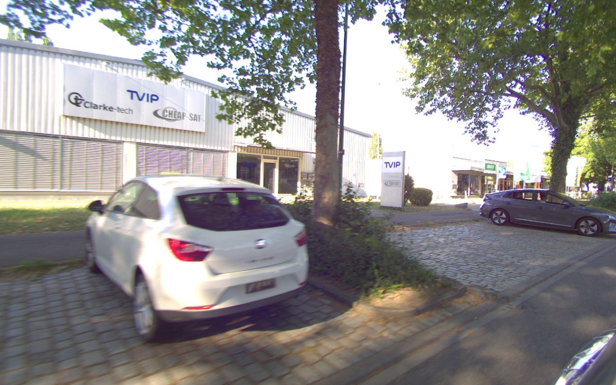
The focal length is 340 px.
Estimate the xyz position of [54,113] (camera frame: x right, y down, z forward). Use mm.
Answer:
(-10380, -3114, 14070)

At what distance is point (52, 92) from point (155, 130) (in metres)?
4.16

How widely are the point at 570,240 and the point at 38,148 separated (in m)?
18.9

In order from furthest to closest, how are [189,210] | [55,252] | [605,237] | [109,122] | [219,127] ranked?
1. [219,127]
2. [109,122]
3. [605,237]
4. [55,252]
5. [189,210]

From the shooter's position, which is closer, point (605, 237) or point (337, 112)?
point (337, 112)

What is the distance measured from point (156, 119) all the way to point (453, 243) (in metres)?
14.3

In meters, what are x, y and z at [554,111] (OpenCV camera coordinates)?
(11.09, -3.50, 15.19)

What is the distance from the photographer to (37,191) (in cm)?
1390

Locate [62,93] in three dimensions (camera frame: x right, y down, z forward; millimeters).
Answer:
(-10131, -3948, 14120)

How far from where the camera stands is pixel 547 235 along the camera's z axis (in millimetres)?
10578

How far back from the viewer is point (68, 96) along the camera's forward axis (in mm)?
14242

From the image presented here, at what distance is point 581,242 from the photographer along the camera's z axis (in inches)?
366

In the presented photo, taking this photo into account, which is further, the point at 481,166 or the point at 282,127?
the point at 481,166

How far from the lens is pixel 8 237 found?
636 centimetres

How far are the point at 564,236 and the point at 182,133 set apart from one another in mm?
16406

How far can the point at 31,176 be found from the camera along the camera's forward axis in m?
13.7

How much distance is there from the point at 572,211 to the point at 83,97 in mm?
19325

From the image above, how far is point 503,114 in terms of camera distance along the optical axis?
18557 millimetres

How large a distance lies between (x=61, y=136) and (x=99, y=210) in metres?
12.7

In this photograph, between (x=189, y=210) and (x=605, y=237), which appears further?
(x=605, y=237)

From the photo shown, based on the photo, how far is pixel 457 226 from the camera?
37.6ft

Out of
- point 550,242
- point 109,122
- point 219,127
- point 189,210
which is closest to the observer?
point 189,210

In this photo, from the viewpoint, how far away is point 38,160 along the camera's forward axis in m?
13.8
